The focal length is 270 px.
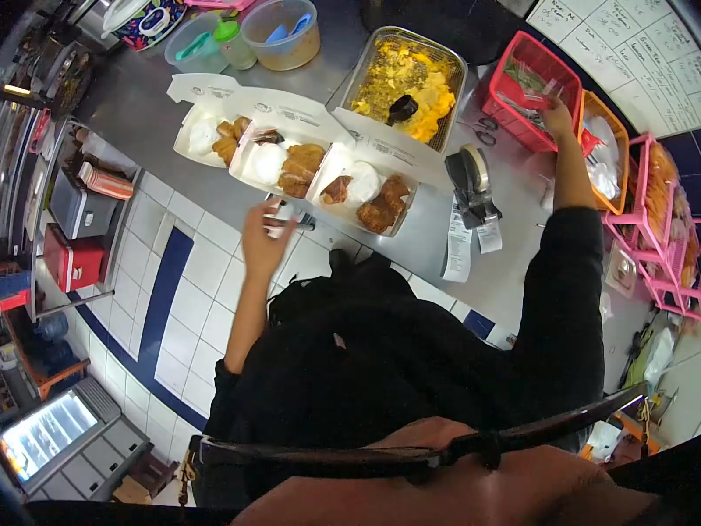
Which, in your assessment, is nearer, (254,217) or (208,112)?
(254,217)

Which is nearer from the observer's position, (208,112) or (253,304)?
(253,304)

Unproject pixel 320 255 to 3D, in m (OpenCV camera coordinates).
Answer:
(-0.155, -0.040, 1.379)

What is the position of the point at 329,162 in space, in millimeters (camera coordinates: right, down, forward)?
(-42, -201, 517)

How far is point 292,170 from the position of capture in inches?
19.17

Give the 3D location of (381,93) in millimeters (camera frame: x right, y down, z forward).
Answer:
(62, -351, 478)

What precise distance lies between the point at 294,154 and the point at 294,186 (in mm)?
64

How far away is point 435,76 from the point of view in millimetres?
452

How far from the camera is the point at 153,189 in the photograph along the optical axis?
1.36m

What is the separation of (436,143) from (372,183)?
157 mm

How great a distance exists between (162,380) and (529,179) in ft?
7.91

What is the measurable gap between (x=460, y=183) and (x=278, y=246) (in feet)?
1.18

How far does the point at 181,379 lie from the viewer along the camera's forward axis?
1.51 meters

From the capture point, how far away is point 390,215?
504 millimetres

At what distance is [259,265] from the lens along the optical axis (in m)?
0.39

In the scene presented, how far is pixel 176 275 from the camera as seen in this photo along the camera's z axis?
4.713 feet

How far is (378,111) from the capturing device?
482 mm

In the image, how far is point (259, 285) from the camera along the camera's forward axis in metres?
0.39

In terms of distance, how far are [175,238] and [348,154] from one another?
4.596ft

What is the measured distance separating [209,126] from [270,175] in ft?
0.64
